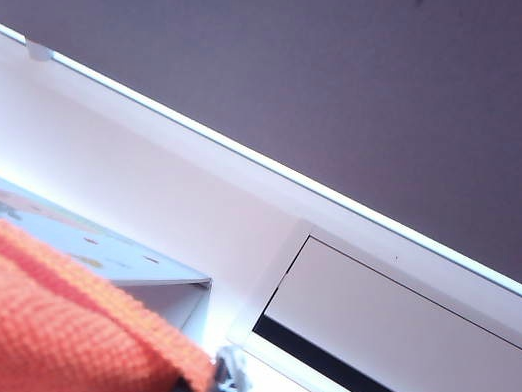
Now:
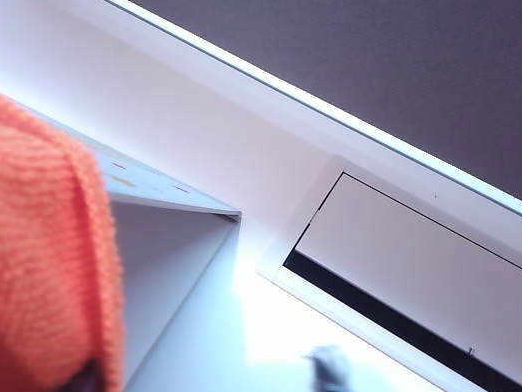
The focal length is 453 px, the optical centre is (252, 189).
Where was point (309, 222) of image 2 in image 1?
[277, 286]
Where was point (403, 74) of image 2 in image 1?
[360, 145]
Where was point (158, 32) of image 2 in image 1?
[133, 104]
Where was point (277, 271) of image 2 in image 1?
[246, 336]
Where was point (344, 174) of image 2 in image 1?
[310, 238]
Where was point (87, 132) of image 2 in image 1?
[60, 201]
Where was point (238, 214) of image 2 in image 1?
[208, 281]
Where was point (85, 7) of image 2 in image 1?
[63, 81]
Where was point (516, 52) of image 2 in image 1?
[458, 127]
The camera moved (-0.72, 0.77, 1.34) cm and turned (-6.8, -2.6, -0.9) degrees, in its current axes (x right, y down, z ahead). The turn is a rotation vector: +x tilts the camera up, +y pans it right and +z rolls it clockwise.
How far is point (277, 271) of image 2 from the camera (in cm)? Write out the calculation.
In image 1: (246, 336)
Lens distortion: small
Corrected for the turn = (246, 336) rotated by (6.8, 2.6, 0.9) degrees = (265, 279)
Shift in x = 265 − 277 = -12 px
Pixels from centre = 265 − 252 = 13 px
Depth = (focal length × move right − pixels from centre × move ahead) ÷ shift = (453 × (-0.72) − 13 × 1.34) ÷ (-12) = (-326.16 − 17.42) ÷ (-12) = -343.58 ÷ (-12) = 28.6 cm
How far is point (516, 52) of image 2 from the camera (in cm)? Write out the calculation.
In image 1: (458, 127)
Lens distortion: small
Corrected for the turn = (458, 127) rotated by (6.8, 2.6, 0.9) degrees = (490, 73)
Shift in x = 490 − 516 = -26 px
Pixels from centre = 490 − 252 = 238 px
Depth = (focal length × move right − pixels from centre × move ahead) ÷ shift = (453 × (-0.72) − 238 × 1.34) ÷ (-26) = (-326.16 − 318.92) ÷ (-26) = -645.08 ÷ (-26) = 24.8 cm
